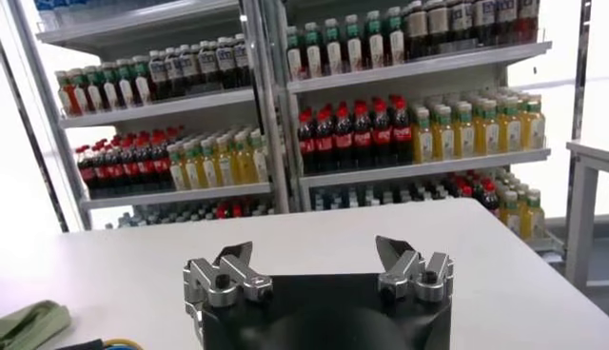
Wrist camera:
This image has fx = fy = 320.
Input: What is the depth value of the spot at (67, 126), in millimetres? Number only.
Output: 1328
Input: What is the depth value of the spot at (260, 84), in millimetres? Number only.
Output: 1051
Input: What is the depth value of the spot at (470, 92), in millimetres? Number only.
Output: 1331
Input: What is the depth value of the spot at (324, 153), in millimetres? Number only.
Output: 1199
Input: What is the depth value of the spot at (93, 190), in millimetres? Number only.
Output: 1385
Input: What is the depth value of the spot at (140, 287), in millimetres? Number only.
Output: 484
